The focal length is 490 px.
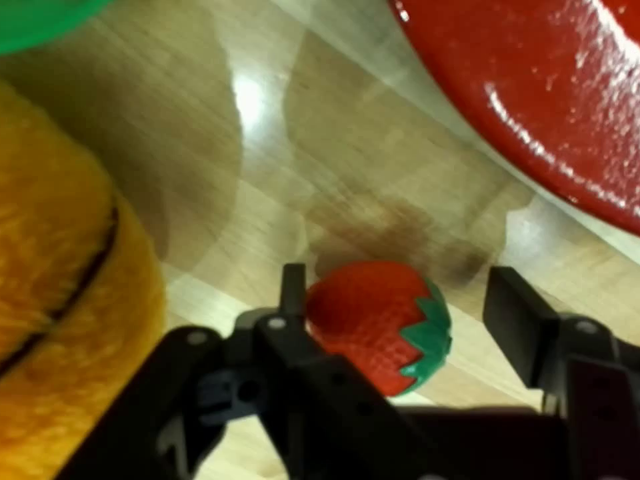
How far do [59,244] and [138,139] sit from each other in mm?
60

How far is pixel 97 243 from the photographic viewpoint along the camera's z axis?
11.7 cm

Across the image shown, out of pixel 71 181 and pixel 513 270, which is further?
pixel 513 270

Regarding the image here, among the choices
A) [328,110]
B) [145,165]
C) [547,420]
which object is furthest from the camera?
[145,165]

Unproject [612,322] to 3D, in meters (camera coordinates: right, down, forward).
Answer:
(0.106, 0.030, 0.179)

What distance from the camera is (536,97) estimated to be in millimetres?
109

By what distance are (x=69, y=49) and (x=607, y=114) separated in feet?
0.47

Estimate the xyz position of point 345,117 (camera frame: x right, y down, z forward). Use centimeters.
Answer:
(0.7, -3.6, 14.3)

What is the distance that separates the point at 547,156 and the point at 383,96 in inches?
1.85

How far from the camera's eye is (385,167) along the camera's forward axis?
0.498 ft

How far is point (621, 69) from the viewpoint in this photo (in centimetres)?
10.8

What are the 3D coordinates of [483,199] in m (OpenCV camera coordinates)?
(0.051, -0.013, 0.155)

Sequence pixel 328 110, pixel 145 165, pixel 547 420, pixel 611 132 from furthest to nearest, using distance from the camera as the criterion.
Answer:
pixel 145 165 → pixel 328 110 → pixel 611 132 → pixel 547 420

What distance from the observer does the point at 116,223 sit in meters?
0.13

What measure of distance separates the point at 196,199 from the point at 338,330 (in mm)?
68

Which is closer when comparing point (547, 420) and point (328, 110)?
point (547, 420)

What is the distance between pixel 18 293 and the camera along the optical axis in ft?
0.32

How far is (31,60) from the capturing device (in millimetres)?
143

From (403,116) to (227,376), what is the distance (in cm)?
8.6

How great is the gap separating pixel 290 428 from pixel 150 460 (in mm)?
31

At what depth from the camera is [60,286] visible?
0.349 ft

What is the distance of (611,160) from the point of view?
11.6 centimetres

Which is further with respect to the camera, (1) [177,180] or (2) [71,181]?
(1) [177,180]
